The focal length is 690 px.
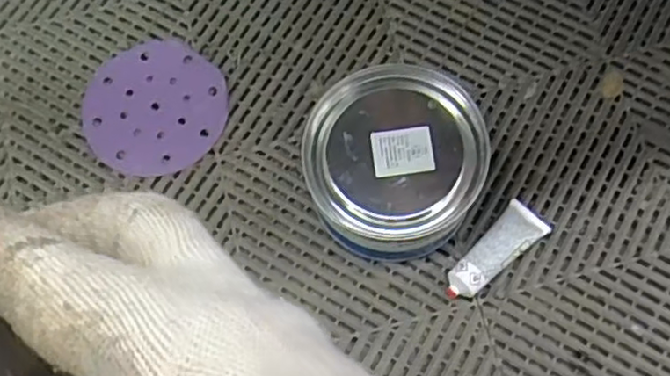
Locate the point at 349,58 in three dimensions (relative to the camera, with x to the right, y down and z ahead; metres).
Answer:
(0.014, -0.127, 0.675)

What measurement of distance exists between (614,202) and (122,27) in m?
0.50

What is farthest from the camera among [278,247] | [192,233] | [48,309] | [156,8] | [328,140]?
[156,8]

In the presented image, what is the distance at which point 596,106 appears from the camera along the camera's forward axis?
0.64m

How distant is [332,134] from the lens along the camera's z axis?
22.50 inches

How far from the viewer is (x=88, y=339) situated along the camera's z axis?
14.4 cm

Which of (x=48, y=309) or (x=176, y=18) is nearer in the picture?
(x=48, y=309)

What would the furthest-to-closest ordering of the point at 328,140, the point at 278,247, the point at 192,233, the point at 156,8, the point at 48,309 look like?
the point at 156,8 > the point at 278,247 > the point at 328,140 > the point at 192,233 > the point at 48,309

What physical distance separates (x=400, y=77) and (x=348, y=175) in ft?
0.30

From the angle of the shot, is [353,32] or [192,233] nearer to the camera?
[192,233]

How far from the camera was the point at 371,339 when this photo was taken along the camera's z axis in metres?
0.60

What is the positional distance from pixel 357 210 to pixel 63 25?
0.37 metres

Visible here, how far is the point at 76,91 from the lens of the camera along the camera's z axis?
67.7cm

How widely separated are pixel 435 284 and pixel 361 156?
14.0cm

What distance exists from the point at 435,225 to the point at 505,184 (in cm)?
11.1

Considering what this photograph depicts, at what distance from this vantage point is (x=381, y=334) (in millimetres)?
601

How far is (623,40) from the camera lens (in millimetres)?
657

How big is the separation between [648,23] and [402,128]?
286mm

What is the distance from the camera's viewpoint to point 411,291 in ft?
2.01

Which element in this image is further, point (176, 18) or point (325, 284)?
point (176, 18)

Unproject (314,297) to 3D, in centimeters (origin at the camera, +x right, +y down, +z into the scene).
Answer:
(-1.9, 9.9, 61.8)

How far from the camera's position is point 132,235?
0.600 ft

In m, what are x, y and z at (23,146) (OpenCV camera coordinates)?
(-0.296, -0.040, 0.658)
